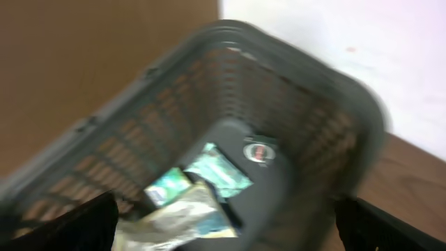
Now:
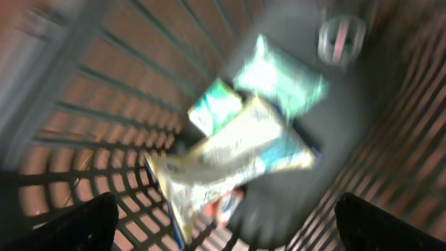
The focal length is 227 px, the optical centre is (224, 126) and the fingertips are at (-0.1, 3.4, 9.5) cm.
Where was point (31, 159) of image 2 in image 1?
[33, 208]
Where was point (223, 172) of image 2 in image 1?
[167, 235]
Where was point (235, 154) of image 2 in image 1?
[178, 223]
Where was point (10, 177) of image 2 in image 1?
[12, 221]
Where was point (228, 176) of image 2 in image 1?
[171, 238]
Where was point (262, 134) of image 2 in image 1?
[200, 210]
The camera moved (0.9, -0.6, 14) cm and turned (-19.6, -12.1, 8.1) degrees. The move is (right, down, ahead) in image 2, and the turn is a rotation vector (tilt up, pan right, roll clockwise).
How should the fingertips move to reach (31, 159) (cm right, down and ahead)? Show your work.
Same point in image 1: (33, 208)
Lens distortion: small
With the camera's turn undone = (33, 208) rotated by (19.6, 12.1, -8.1) degrees = (118, 140)
Parallax in x = 118 - 31 = 87 px
Pixels from centre = 118 - 224 = -106 px
Depth = (focal length · move right - pixels from centre · move ahead) / parallax = (227 · 0.9 - (-106) · 14) / 87 = (204.3 - (-1484)) / 87 = 1688.3 / 87 = 19.4 cm
Right of the camera ≈ -16.7 cm
Down from the camera ≈ 2.8 cm
From the fingertips = (right, down, depth) - fingertips = (-16.7, 2.8, 19.4) - (-0.1, 3.4, 9.5) = (-16.6, -0.6, 9.9) cm
Between the fingers? no
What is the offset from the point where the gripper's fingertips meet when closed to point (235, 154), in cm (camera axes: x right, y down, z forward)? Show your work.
Same point in image 1: (178, 223)
Lens distortion: small, but the shift is too small to rely on once the turn is undone
Depth ≈ 31.3 cm
Right of the camera = (x - centre x) · depth / focal length = (235 - 224) · 31.3 / 227 = 1.5 cm
Down from the camera = (y - centre y) · depth / focal length = (154 - 126) · 31.3 / 227 = 3.9 cm
From the fingertips = (right, down, depth) - fingertips = (1.5, 3.9, 31.3) - (-0.1, 3.4, 9.5) = (1.6, 0.5, 21.8) cm
Between the fingers? no
